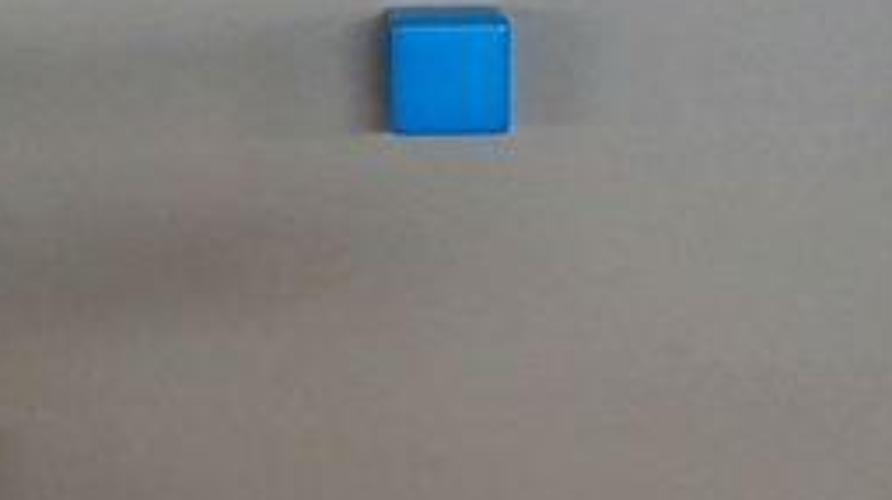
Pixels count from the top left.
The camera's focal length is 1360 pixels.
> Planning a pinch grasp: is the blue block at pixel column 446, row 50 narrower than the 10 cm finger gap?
Yes.
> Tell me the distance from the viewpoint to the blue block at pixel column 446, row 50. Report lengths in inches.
Roughly 22.3 in.
